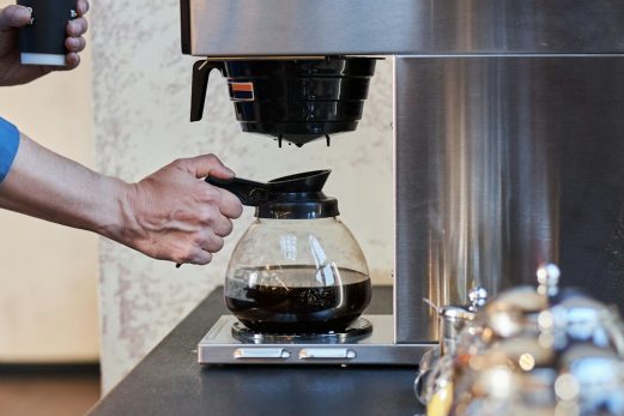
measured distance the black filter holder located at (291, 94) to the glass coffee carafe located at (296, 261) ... 19 cm
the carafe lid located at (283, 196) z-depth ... 235 cm
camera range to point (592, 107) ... 228 cm
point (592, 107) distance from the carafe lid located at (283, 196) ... 36 cm
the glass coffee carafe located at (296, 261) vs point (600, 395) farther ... the glass coffee carafe located at (296, 261)
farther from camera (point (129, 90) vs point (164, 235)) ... point (129, 90)
